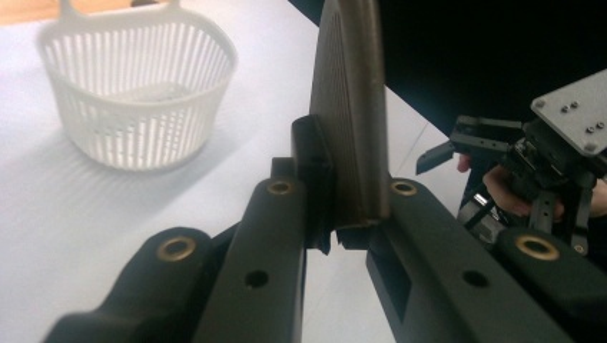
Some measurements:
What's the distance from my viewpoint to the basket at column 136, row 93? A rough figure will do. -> 0.30 metres
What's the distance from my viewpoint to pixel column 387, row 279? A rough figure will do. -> 0.08 metres
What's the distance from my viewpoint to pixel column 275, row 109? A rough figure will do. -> 0.40 metres
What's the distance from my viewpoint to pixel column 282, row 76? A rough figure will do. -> 0.44 metres
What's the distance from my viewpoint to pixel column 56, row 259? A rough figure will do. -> 0.21 metres
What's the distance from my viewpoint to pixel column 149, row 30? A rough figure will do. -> 0.26 metres
